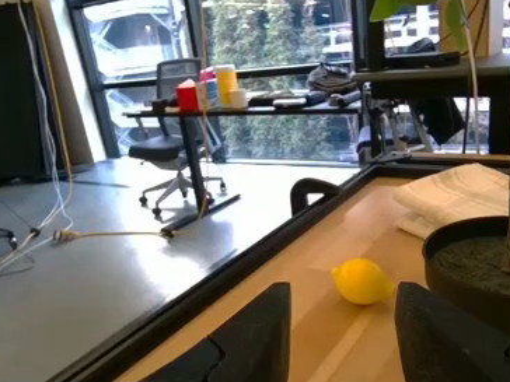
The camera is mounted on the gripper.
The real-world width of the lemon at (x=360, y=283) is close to 0.05 m.
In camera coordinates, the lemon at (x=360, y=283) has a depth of 0.42 m.
